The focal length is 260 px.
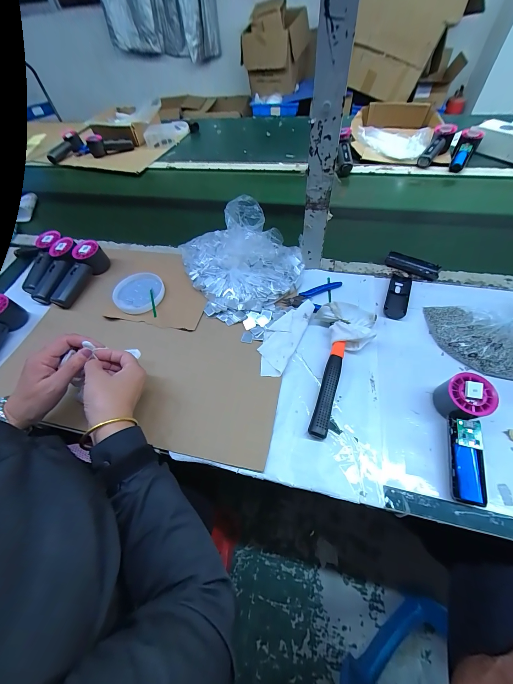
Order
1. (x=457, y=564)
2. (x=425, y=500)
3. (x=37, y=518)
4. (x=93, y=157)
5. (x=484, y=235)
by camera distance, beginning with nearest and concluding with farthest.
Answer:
(x=37, y=518) → (x=425, y=500) → (x=457, y=564) → (x=484, y=235) → (x=93, y=157)

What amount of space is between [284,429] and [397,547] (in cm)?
79.9

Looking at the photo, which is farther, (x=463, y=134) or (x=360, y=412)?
(x=463, y=134)

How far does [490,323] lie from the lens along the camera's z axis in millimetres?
425

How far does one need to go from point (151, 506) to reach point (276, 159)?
3.217 feet

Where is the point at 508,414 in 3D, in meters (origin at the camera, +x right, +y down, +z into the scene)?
(0.357, 0.103, 0.372)

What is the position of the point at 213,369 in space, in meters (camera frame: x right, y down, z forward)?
(-0.082, 0.052, 0.504)

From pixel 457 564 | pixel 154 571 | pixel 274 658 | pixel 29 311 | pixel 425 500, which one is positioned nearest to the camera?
pixel 154 571

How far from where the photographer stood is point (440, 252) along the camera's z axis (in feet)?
2.26

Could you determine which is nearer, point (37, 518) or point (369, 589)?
point (37, 518)

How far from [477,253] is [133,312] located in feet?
2.73

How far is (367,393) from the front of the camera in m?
0.41

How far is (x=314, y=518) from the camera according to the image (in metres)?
0.92

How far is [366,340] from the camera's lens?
0.44 meters

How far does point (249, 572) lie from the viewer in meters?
0.85

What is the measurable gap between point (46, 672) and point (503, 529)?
1.438 ft

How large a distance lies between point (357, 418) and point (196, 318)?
0.40 meters

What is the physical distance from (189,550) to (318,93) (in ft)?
2.04

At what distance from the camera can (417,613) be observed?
691 millimetres

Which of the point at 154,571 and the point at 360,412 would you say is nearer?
the point at 154,571

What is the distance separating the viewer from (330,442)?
1.219ft

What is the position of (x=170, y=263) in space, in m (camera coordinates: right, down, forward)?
(-0.198, -0.181, 0.607)

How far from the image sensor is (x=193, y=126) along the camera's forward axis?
1.08m
